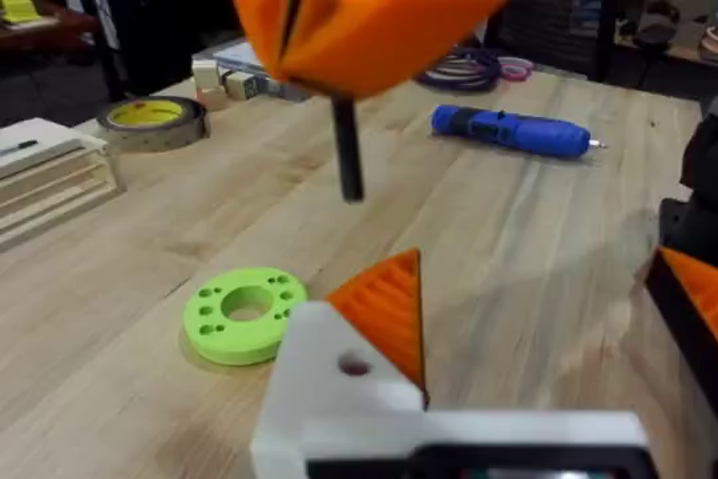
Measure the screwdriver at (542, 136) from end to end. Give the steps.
Real span ≈ 24.3 cm
Opposite edges: (431, 119), (606, 146)
Span in the image = sqrt((606 - 431)^2 + (146 - 119)^2) = 177 px
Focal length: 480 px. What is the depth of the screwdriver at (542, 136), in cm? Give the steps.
Distance = focal length * real span / span in the image = 480 * 24.3 / 177 = 65.9 cm
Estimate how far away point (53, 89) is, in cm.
269.3
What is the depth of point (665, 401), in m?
0.343
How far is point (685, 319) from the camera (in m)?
0.169
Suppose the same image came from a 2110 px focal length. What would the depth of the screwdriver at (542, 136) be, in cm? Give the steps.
Distance = focal length * real span / span in the image = 2110 * 24.3 / 177 = 289.7 cm
